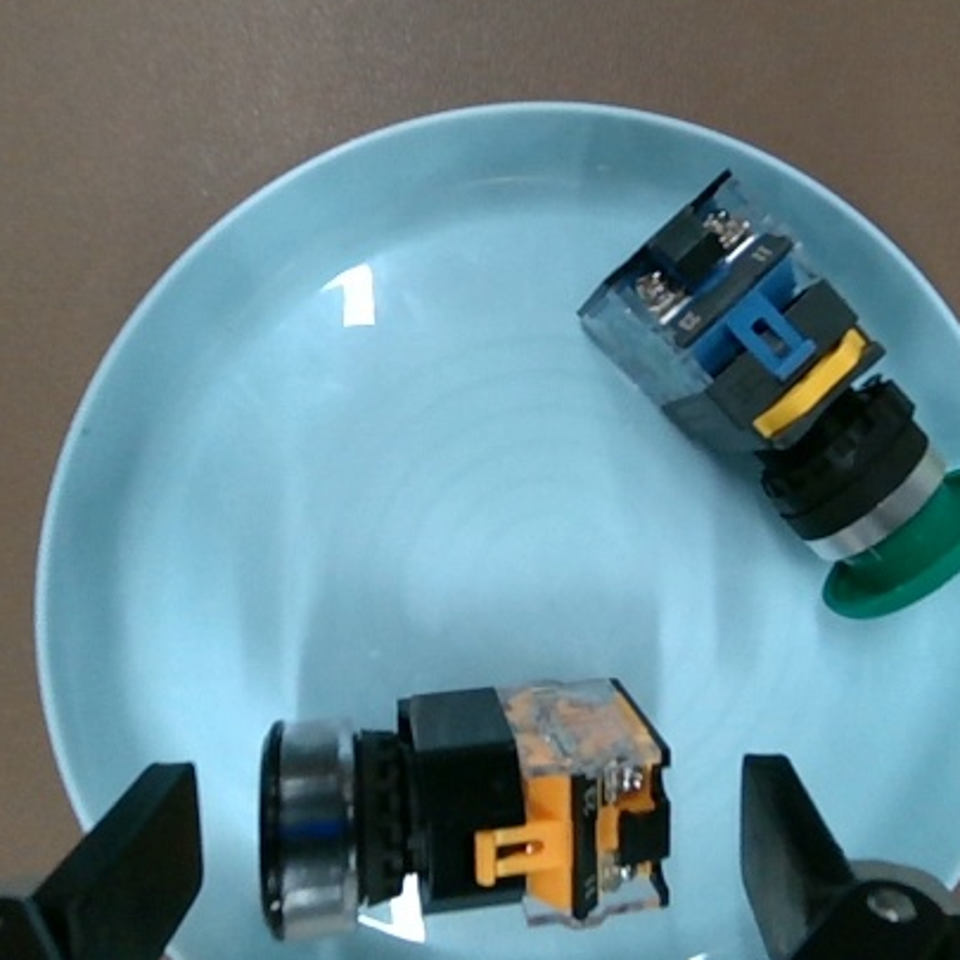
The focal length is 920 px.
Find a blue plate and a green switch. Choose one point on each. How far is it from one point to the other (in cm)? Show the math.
Blue plate: pixel (363, 494), depth ≈ 18.2 cm
Green switch: pixel (788, 408), depth ≈ 15.0 cm
Gap across the image ≈ 7.7 cm
Depth gap = 18.2 - 15.0 = 3.2 cm
Distance = √(gap across the image² + depth gap²) = √(7.7² + 3.2²) = 8.3 cm
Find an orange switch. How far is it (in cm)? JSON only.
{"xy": [482, 800], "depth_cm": 14.9}
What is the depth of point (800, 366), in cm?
15.1
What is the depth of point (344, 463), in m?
0.18
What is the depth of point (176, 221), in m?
0.18
